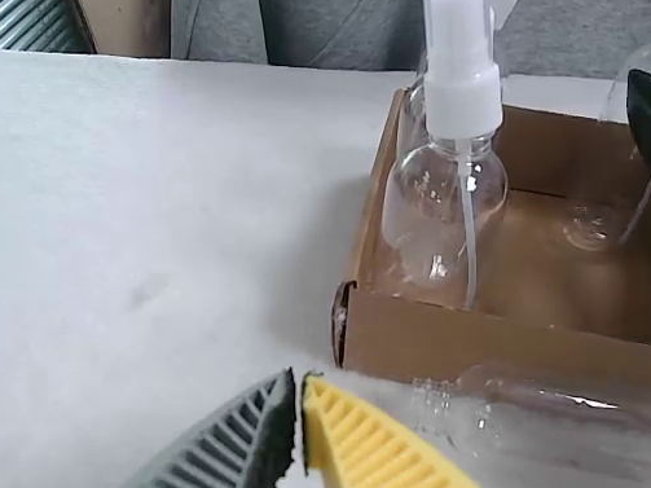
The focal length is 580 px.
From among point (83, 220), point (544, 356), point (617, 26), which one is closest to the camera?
point (544, 356)

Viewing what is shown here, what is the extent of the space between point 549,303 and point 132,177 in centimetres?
26.5

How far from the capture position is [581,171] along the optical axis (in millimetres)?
358

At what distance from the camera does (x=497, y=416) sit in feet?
0.834

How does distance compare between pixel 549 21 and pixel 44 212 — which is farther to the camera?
pixel 549 21

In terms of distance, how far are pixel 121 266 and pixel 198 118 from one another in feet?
0.491

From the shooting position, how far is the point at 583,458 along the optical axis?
0.239 meters

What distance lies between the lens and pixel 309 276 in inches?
12.48

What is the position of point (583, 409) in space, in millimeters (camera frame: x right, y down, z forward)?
(113, 73, 252)

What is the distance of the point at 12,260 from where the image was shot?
32.6 cm

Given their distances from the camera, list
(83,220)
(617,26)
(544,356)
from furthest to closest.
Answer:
(617,26), (83,220), (544,356)

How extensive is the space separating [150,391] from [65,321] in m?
0.065

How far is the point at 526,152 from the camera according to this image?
0.365 meters

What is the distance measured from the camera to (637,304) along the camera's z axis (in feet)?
1.027

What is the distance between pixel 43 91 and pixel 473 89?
1.220ft

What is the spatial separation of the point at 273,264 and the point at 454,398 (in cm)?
12.2

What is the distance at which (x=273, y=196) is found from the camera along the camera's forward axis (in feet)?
1.202

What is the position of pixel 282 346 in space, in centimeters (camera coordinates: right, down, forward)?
(-2.1, 5.0, 28.4)

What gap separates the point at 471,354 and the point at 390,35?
35.2 centimetres

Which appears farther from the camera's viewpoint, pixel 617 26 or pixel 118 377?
pixel 617 26

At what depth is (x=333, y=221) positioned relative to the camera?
349 millimetres

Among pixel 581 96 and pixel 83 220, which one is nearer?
pixel 83 220

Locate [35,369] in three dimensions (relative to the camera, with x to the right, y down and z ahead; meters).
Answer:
(-0.135, 0.058, 0.274)
